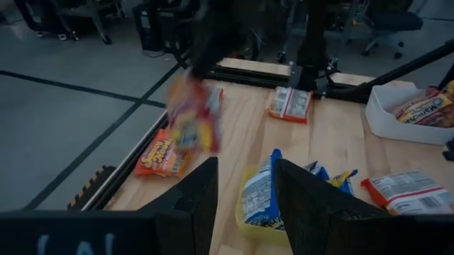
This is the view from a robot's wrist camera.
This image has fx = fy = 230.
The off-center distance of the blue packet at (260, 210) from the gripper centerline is 1.5 inches right.
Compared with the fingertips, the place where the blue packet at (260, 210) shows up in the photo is lower.
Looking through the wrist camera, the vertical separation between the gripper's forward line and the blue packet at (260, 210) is 7.1 inches down.
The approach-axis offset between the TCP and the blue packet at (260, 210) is 7.6 inches.
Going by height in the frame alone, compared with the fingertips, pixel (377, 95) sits higher.
